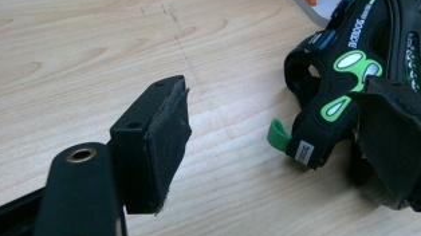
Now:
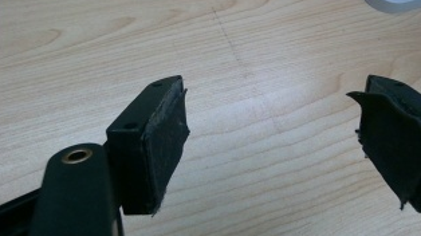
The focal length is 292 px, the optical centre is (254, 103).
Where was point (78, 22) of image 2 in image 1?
[56, 54]
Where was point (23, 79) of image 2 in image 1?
[8, 107]
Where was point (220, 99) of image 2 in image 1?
hidden
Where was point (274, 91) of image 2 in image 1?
[227, 104]
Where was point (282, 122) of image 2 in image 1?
[233, 130]
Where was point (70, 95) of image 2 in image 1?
[49, 118]
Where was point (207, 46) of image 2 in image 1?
[169, 68]
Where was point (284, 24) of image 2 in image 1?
[239, 45]
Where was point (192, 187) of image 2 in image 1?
hidden
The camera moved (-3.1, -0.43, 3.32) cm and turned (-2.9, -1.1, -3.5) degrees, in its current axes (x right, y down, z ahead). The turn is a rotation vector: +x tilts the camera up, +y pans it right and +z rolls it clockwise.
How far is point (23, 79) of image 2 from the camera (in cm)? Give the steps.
Match in image 1: (8, 107)
Lens distortion: small
Corrected for the turn = (8, 107) rotated by (2.9, 1.1, 3.5) degrees = (18, 78)
Disparity in x = 18 − 23 = -5 px, too small to triangulate
Depth by eye ≈ 18.2 cm
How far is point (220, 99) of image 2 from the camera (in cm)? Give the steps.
Match in image 1: hidden, so can't triangulate
Depth by eye ≈ 19.5 cm
